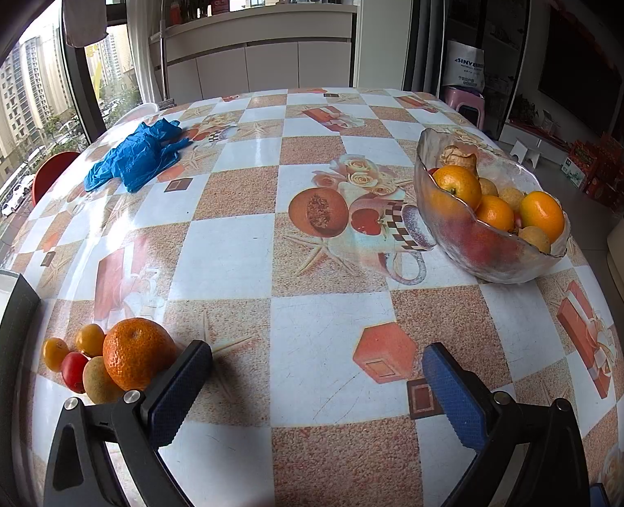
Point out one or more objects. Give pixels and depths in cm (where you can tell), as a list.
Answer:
- glossy checkered fruit-and-gift print cloth (326,335): 11.6 cm
- small red fruit (73,372)
- crumpled blue plastic glove (138,155): 20.6 cm
- tan-green round fruit (99,382)
- large dimpled orange (138,354): 8.2 cm
- clear textured glass bowl (493,257)

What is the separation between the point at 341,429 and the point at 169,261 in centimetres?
14.1

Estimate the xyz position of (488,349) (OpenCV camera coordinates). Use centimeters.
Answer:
(9.7, 5.1, 10.6)

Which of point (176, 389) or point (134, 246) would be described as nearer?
point (176, 389)

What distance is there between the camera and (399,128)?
11.18 inches

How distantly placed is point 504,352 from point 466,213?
0.269ft

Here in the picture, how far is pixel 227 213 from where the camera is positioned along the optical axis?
17.5 cm

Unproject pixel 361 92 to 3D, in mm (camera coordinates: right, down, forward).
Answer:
(88, -296, 389)

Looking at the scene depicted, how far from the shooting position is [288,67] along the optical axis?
1.122 m

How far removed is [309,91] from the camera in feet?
1.278

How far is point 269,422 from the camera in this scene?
0.089 metres

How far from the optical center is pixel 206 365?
0.326ft

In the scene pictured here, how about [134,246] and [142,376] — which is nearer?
[142,376]

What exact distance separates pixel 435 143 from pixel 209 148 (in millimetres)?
227

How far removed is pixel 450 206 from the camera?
0.365 ft

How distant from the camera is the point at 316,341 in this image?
0.115m

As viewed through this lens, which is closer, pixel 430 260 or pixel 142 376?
pixel 142 376
